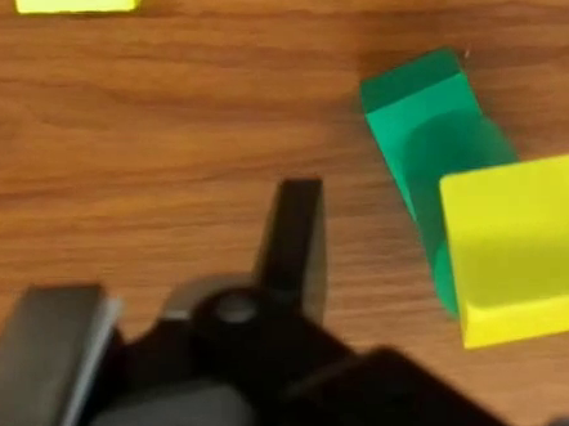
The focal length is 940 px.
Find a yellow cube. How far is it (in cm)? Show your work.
Position in the image: (532, 265)
Endpoints: (514, 164), (543, 335)
Size in the image = √((543 - 514)² + (335 - 164)²) = 173 px
Physical size ≈ 3.4 cm
Depth = focal length · physical size / size in the image = 940 · 3.4 / 173 = 18.5 cm
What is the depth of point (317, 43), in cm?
27.6
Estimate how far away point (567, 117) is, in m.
0.293
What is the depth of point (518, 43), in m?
0.283
